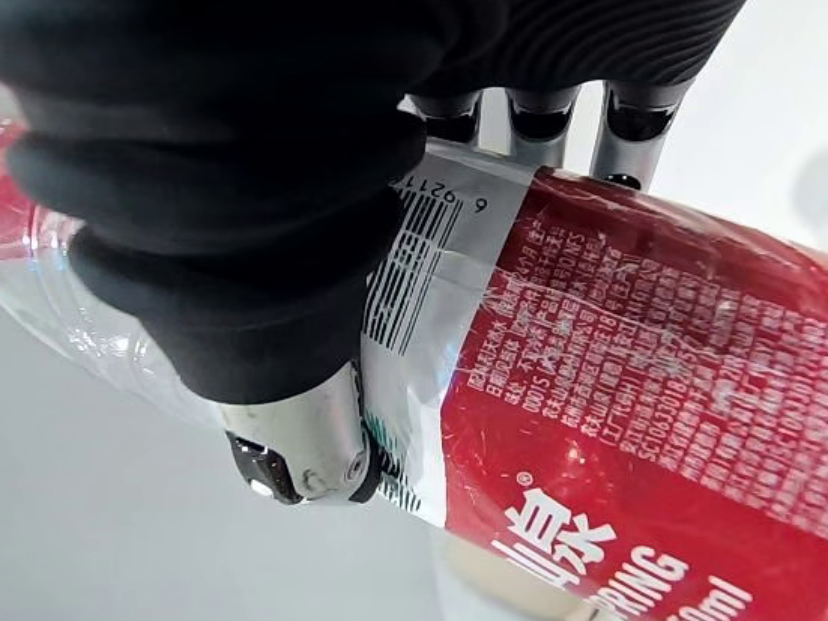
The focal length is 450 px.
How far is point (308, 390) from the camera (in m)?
0.07
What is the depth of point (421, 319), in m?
0.08
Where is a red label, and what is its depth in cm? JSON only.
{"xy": [695, 412], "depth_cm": 7.2}
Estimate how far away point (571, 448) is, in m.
0.07
